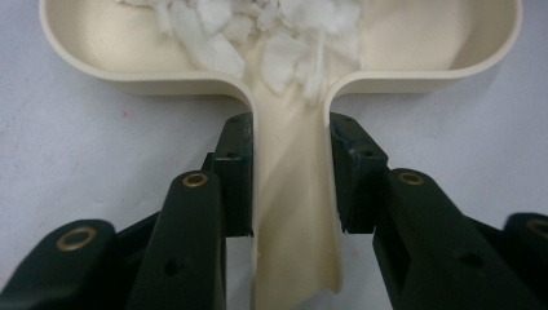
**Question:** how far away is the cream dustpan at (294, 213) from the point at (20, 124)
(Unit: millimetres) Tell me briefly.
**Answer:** approx 120 mm

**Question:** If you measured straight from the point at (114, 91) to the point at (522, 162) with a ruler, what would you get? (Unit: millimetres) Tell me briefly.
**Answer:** About 181 mm.

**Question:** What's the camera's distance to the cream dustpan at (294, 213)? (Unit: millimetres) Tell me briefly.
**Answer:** About 93 mm from the camera.

